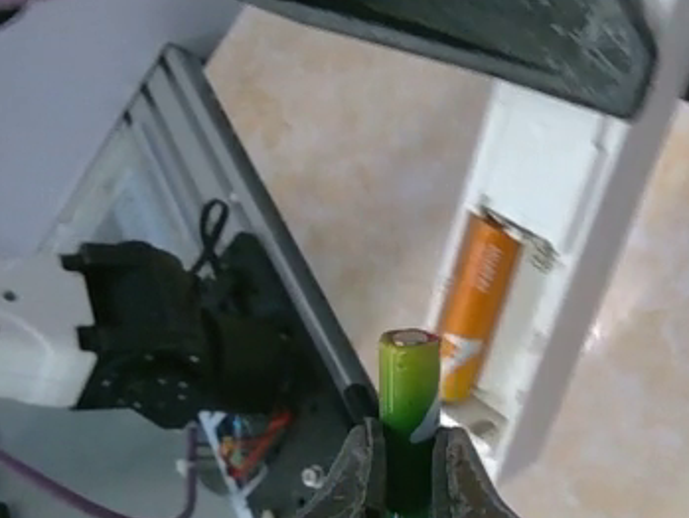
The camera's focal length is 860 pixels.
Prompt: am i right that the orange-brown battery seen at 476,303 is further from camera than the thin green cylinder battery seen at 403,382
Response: yes

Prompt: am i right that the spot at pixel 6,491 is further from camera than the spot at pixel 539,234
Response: yes

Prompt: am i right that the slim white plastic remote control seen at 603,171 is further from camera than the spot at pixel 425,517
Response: yes

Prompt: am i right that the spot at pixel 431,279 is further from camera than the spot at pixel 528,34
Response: yes

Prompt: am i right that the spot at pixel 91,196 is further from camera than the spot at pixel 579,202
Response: yes

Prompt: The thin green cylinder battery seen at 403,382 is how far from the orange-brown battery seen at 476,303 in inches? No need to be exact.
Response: The Euclidean distance from the orange-brown battery seen at 476,303 to the thin green cylinder battery seen at 403,382 measures 2 inches.

